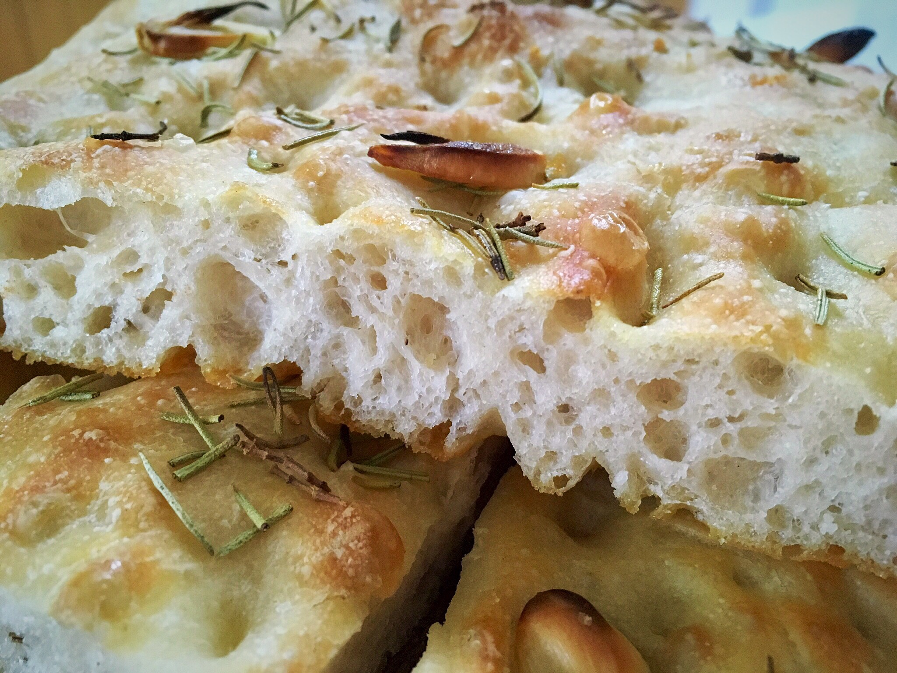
Before I do anything, I need to know how wide the large air hole in crumb @ (229, 311) is. Answer in centimetres. Answer in JSON.
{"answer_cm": 1.2}
Which one's nearer, the rosemary sprig @ (784, 58) or the roasted garlic clove @ (466, 162)? Answer in JSON.
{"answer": "roasted garlic clove"}
please estimate depth for the large air hole in crumb @ (229, 311)
Answer in centimetres. Answer in JSON.
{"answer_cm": 17.3}
Give me a length estimate for the roasted garlic clove @ (466, 162). Answer in centimetres. Answer in JSON.
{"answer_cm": 2.8}
